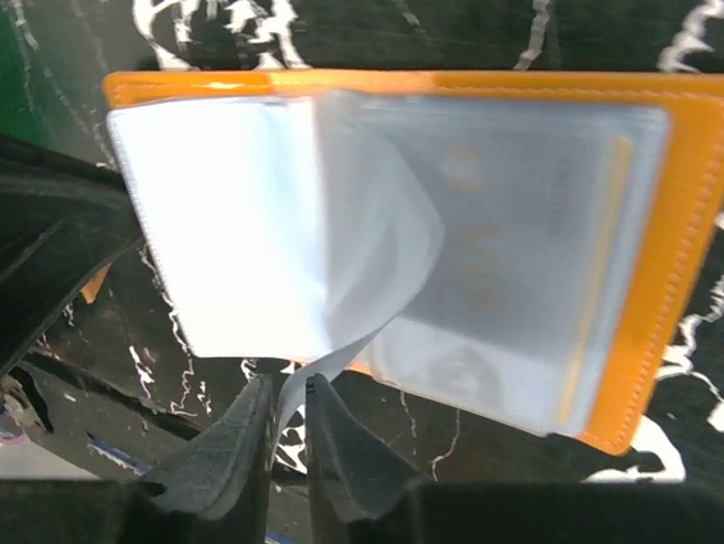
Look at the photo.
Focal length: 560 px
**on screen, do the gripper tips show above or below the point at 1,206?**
below

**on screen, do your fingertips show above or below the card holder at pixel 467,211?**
below

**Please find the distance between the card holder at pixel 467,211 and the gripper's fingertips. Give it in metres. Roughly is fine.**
0.06 metres

